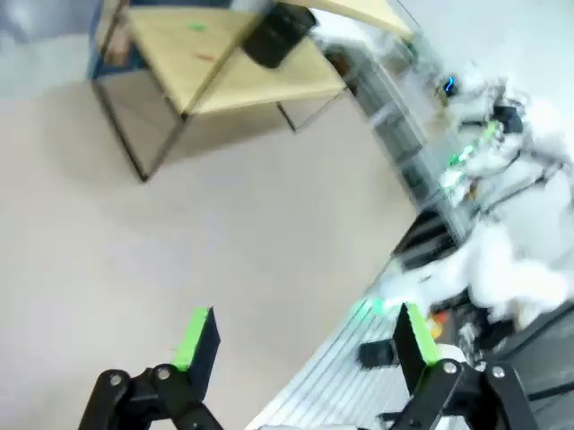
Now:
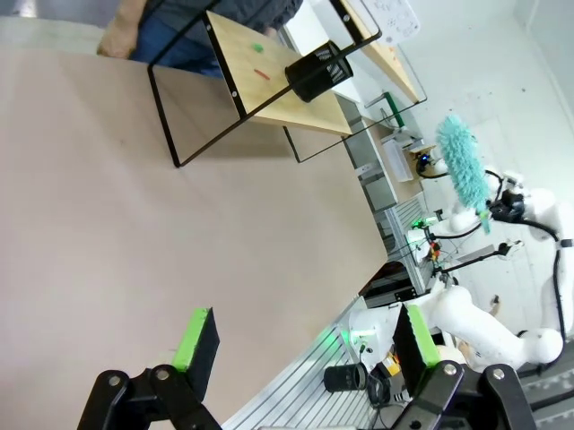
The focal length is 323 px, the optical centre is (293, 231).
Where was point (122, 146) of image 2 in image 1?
[78, 176]
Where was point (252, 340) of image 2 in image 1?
[256, 348]
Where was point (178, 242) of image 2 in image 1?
[155, 262]
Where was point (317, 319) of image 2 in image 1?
[333, 305]
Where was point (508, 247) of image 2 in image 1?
[546, 179]
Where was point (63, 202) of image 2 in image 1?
[27, 256]
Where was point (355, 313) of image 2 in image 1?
[387, 280]
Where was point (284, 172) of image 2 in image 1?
[277, 148]
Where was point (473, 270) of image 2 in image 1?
[513, 205]
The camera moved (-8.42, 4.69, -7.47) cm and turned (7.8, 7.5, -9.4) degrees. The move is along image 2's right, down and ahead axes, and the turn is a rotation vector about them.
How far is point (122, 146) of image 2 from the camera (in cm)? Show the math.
Match in image 1: (78, 176)
Lens distortion: too large to triangulate
Estimated depth ≈ 42.7 cm
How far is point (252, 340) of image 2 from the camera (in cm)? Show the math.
Match in image 1: (256, 348)
Lens distortion: small
Corrected for the turn = (256, 348) rotated by (-7.8, -7.5, 9.4) degrees = (184, 393)
Parallax in x = 184 - 252 = -68 px
Pixels from centre = 184 - 293 = -109 px
Depth = (focal length × move right - pixels from centre × move ahead) / parallax = (323 × (-8.42) - (-109) × (-7.47)) / (-68) = (-2719.66 - 814.23) / (-68) = -3533.89 / (-68) = 52.0 cm
